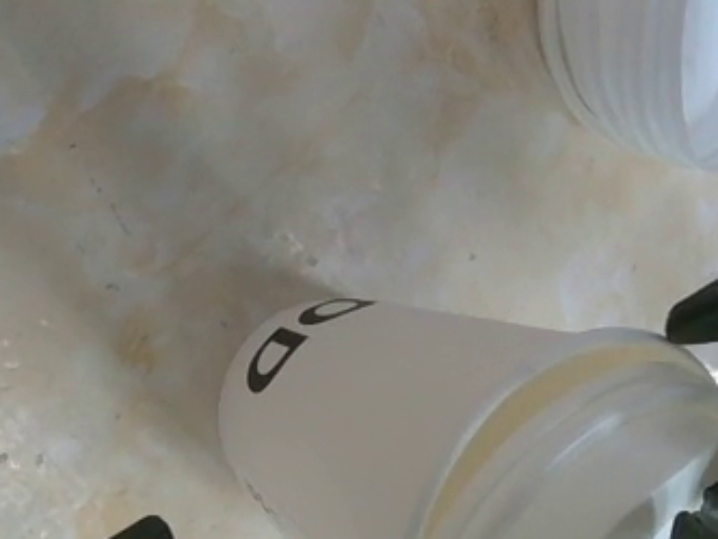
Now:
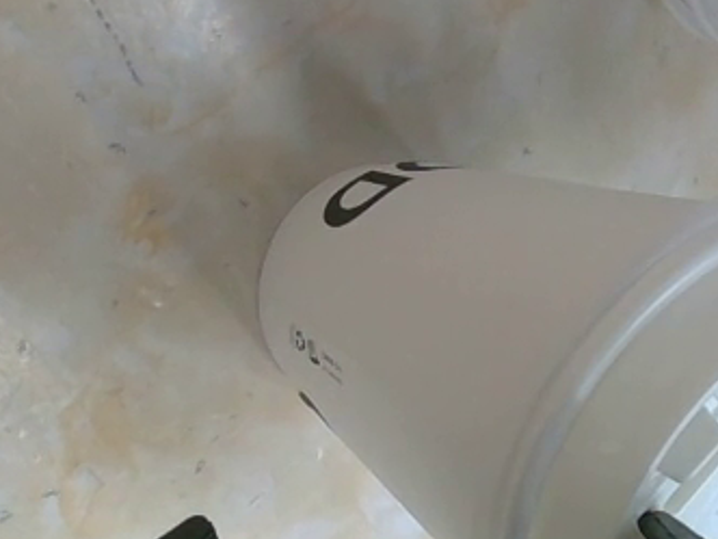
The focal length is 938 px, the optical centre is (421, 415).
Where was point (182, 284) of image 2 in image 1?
[175, 396]
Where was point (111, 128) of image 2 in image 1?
[107, 272]
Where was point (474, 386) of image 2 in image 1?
[405, 466]
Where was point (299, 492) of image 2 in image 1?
out of view
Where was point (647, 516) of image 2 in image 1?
moved
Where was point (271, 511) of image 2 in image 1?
out of view
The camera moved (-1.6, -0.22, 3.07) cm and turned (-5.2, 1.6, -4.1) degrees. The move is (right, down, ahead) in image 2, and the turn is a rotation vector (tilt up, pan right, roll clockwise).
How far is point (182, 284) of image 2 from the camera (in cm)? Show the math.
Same point in image 1: (175, 396)
Lens distortion: small
With the camera's turn undone = (175, 396) rotated by (5.2, -1.6, 4.1) degrees = (150, 291)
Disparity in x = 150 - 182 = -32 px
Pixels from centre = 150 - 421 = -271 px
Depth = (focal length · move right - pixels from centre · move ahead) / disparity = (938 · (-1.6) - (-271) · 3.07) / (-32) = (-1500.8 - (-831.97)) / (-32) = -668.83 / (-32) = 20.9 cm
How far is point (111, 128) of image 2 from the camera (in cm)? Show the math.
Same point in image 1: (107, 272)
Lens distortion: small
With the camera's turn undone = (107, 272) rotated by (5.2, -1.6, 4.1) degrees = (86, 158)
Disparity in y = 158 - 128 = 30 px
Pixels from centre = 158 - 415 = -257 px
Depth = (focal length · move down - pixels from centre · move ahead) / disparity = (938 · (-0.22) - (-257) · 3.07) / 30 = (-206.36 - (-788.99)) / 30 = 582.63 / 30 = 19.4 cm
